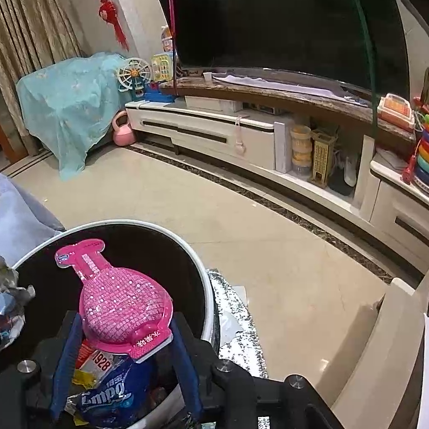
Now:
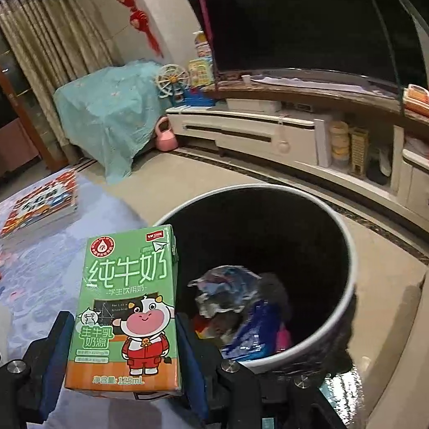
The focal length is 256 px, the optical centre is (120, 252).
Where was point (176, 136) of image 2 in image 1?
[133, 131]
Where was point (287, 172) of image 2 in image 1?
[242, 175]
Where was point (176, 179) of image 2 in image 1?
[128, 177]
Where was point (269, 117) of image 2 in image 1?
[226, 117]
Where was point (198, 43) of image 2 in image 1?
[165, 37]
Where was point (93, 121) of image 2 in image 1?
[50, 114]
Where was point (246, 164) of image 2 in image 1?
[201, 164]
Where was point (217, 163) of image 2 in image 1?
[171, 161]
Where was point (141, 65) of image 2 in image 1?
[105, 57]
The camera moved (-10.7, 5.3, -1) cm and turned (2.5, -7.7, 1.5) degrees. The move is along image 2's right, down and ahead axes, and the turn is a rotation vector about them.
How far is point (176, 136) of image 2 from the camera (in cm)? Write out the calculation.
Same point in image 1: (133, 131)
Lens distortion: too large to triangulate
Depth by eye: about 176.5 cm
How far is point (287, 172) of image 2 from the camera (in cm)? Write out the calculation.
Same point in image 1: (242, 175)
Lens distortion: too large to triangulate
Depth by eye: about 102.3 cm
